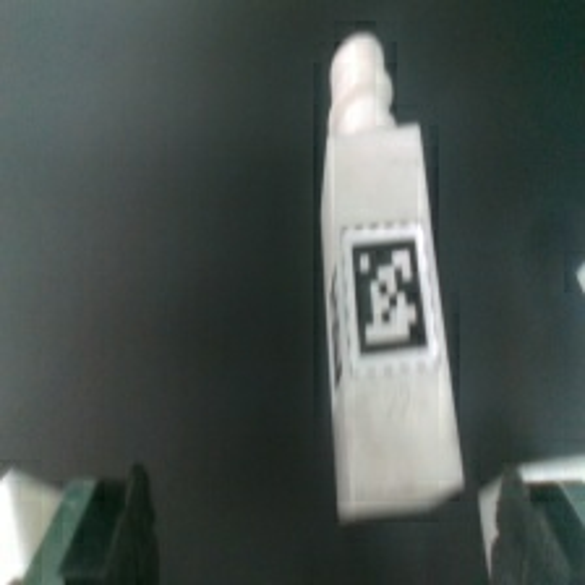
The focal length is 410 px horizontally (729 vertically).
camera-to-leg at (387, 301) distance (cm)	12.1
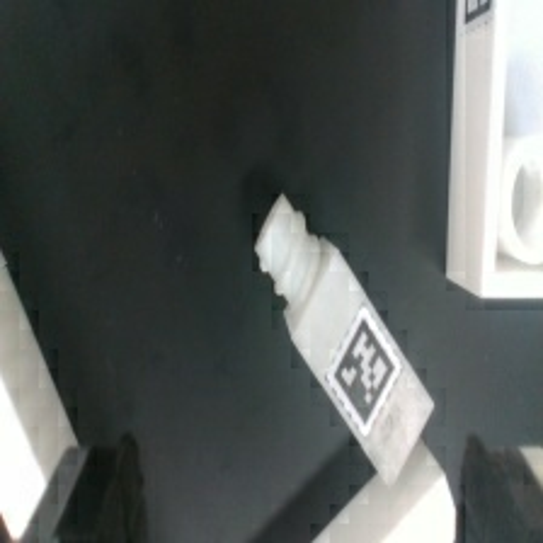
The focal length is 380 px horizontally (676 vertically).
camera-to-black counter at (146, 195) distance (cm)	18.4
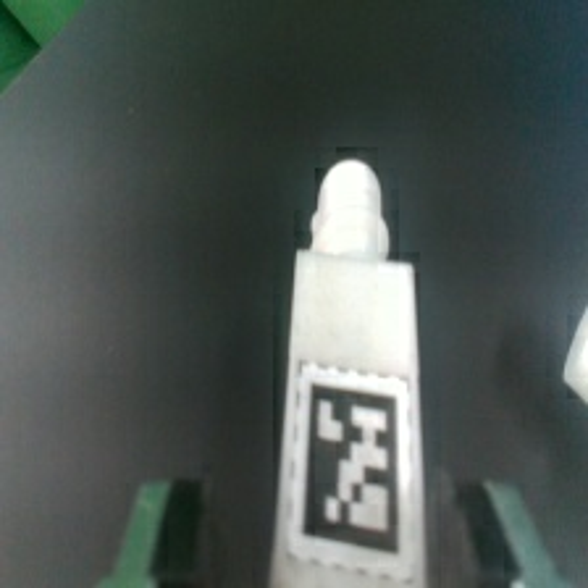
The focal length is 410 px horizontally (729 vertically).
camera-to-leg at (350, 395) distance (cm)	9.7
